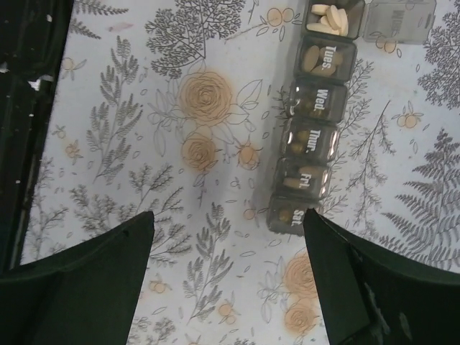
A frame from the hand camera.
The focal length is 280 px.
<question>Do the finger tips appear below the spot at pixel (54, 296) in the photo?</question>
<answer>No</answer>
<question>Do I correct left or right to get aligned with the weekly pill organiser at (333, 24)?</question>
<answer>Right</answer>
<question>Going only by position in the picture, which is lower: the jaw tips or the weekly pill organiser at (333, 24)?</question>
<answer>The jaw tips</answer>
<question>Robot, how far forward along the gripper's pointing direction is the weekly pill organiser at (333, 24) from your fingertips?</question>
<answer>12.5 centimeters</answer>
